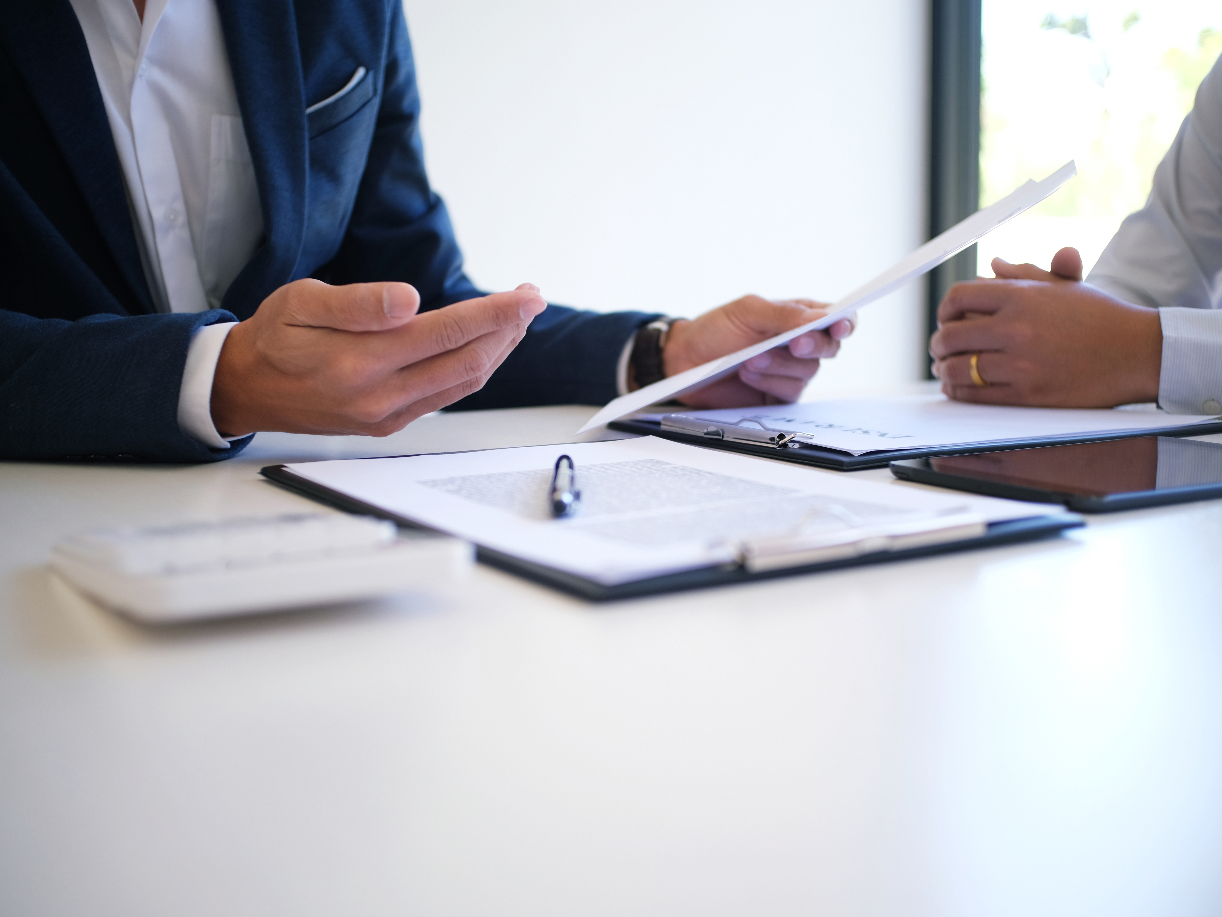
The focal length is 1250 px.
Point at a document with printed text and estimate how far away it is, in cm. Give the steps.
Location: (657, 510)
Edge pixels: (291, 470), (1056, 510)
Apparent size = √((1056 - 291)² + (510 - 470)²) = 766 px
Physical size ≈ 34.8 cm
Depth = focal length × physical size / apparent size = 1250 × 34.8 / 766 = 56.8 cm
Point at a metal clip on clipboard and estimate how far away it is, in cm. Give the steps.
Location: (733, 431)
Edge pixels: (661, 421), (812, 438)
Apparent size = √((812 - 661)² + (438 - 421)²) = 152 px
Physical size ≈ 9.7 cm
Depth = focal length × physical size / apparent size = 1250 × 9.7 / 152 = 79.8 cm
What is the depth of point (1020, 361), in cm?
97.1
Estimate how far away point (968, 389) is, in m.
1.021
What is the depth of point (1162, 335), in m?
0.946
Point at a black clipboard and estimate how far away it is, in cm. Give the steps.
Location: (689, 574)
Edge pixels: (261, 473), (1083, 524)
Apparent size = √((1083 - 261)² + (524 - 473)²) = 824 px
Physical size ≈ 32.3 cm
Depth = focal length × physical size / apparent size = 1250 × 32.3 / 824 = 49.0 cm
